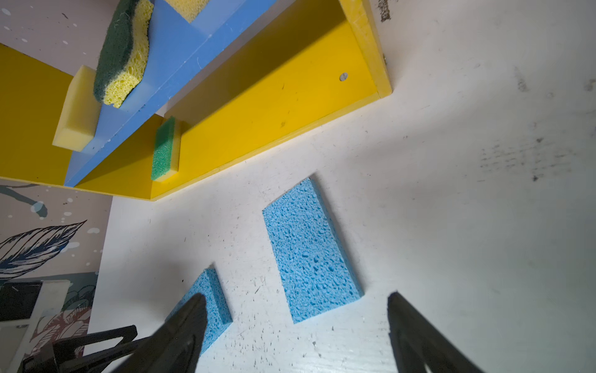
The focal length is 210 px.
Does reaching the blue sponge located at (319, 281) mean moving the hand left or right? Right
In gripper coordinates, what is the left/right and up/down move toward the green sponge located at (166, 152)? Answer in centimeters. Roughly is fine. Left 25 cm / down 5 cm
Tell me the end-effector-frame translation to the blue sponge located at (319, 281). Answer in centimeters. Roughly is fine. Right 2 cm / down 8 cm / forward 8 cm
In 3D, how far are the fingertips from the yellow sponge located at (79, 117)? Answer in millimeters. Approx. 374 mm
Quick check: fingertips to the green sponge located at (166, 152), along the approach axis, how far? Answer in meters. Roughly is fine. Approx. 0.33 m
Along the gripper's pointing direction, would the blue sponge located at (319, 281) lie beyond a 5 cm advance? Yes
